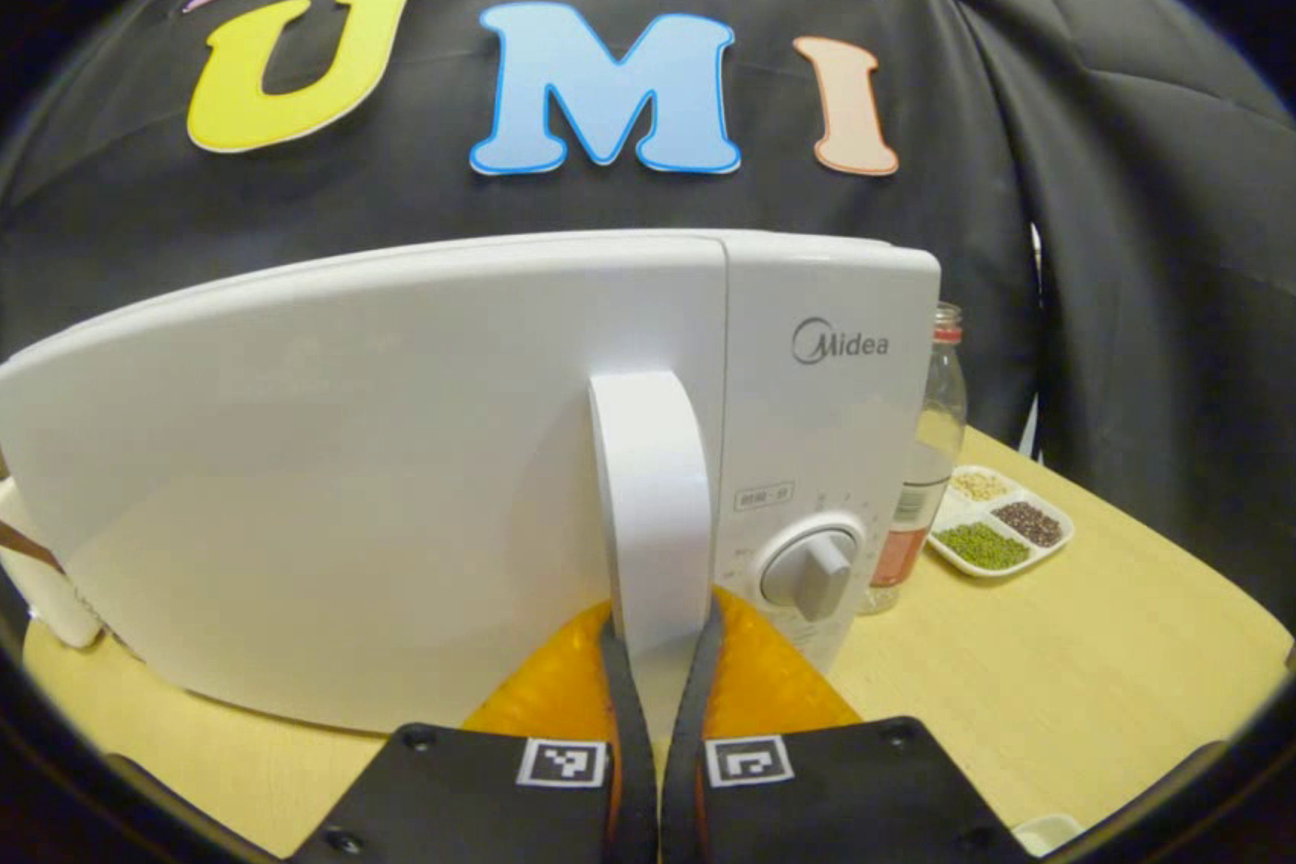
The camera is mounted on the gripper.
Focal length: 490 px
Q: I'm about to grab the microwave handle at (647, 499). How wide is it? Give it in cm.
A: 2.2 centimeters.
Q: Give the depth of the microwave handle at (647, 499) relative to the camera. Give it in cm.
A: 9.9 centimeters.
